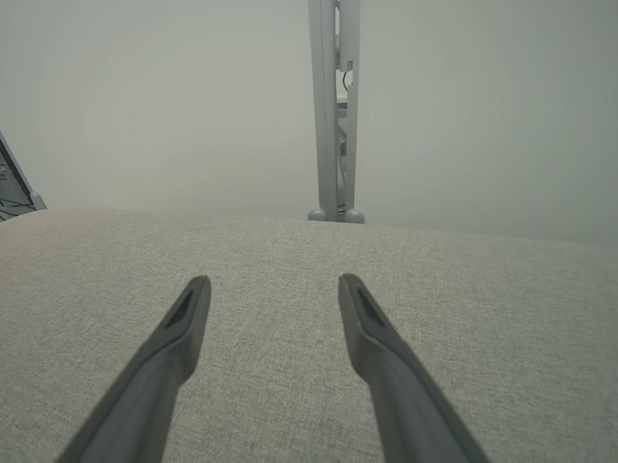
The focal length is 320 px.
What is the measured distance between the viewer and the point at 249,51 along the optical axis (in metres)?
0.570

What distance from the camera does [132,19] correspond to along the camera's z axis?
59.4 centimetres

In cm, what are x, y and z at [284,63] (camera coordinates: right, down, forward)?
(-4.3, -28.6, 56.4)

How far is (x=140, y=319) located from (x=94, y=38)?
698mm

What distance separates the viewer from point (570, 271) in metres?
0.279

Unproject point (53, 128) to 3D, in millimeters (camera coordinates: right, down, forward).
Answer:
(-690, -284, 797)

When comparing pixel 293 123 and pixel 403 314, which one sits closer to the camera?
pixel 403 314

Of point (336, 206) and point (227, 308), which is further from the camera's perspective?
point (336, 206)

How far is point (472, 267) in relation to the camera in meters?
0.286

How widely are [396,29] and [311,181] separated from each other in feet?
0.923

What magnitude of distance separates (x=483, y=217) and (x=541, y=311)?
0.408 m

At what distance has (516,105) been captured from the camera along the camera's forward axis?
0.508m

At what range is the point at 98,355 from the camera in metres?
0.201

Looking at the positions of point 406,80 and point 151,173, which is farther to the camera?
point 151,173

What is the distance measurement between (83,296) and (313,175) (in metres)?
0.480

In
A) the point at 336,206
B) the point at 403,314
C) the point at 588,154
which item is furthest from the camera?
the point at 336,206

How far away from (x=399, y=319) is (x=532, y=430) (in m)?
0.090

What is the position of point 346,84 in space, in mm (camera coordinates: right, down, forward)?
(61, -245, 563)

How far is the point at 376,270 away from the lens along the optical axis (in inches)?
11.03

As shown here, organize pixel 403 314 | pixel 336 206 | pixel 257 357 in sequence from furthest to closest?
pixel 336 206, pixel 403 314, pixel 257 357

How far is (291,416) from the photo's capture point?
0.535 ft

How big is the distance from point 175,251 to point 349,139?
403 mm

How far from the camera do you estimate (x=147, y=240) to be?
355 millimetres
